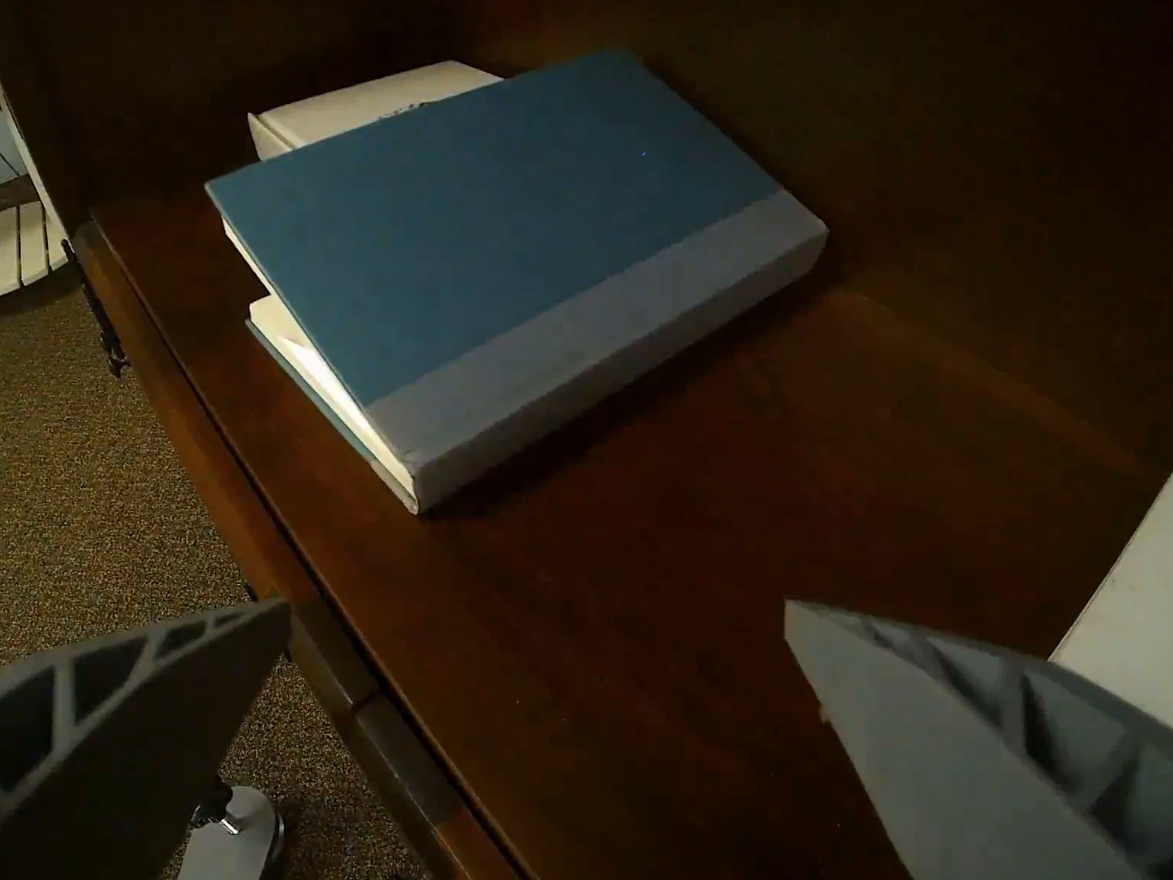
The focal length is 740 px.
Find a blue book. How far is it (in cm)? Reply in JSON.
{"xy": [479, 259], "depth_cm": 30.5}
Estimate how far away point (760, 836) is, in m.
0.190
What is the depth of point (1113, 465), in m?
0.274
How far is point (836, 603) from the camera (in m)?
0.239
